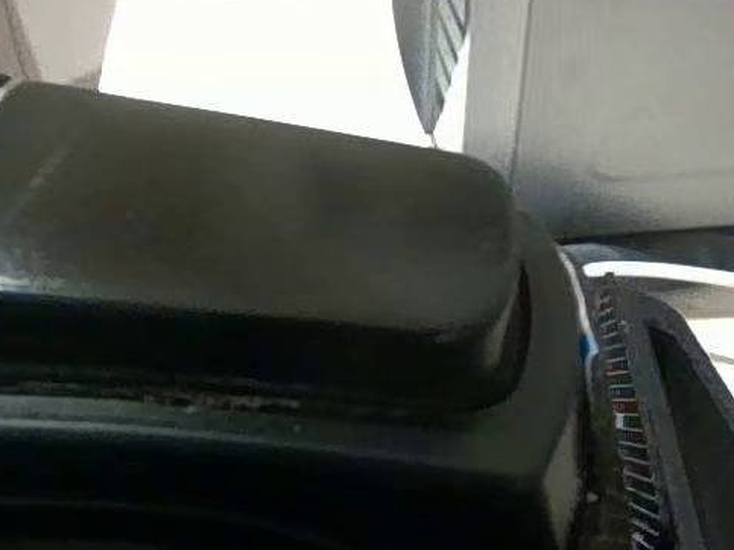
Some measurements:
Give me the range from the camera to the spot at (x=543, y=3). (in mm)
472 mm
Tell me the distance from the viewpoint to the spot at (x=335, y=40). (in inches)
32 in
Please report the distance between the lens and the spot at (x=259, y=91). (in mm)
760 mm
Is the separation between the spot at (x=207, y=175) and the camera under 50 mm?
no
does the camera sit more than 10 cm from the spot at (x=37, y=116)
no
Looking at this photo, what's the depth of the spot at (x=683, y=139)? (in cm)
53 cm
